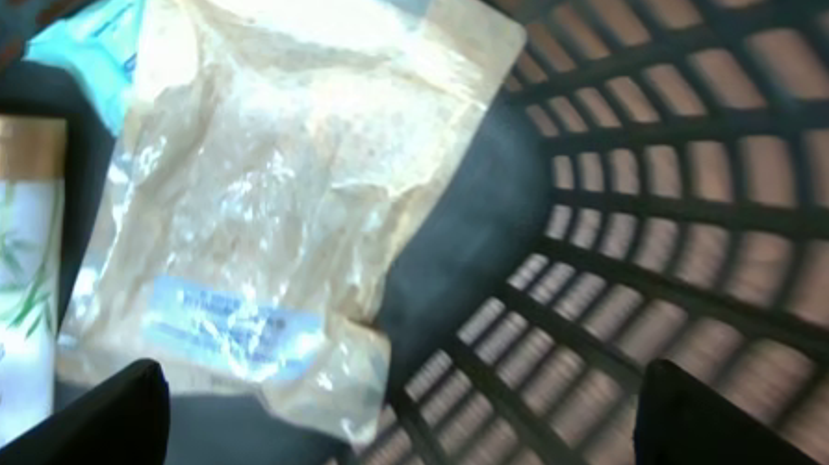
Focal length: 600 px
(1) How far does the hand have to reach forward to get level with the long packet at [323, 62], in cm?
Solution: Approximately 19.1 cm.
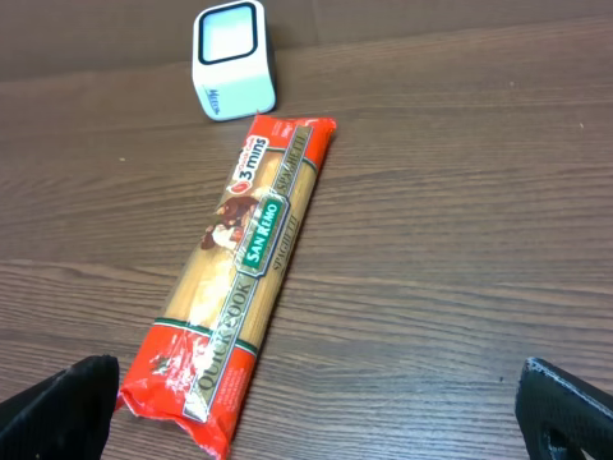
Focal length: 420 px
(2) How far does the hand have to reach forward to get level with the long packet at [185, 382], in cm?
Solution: Approximately 12.6 cm.
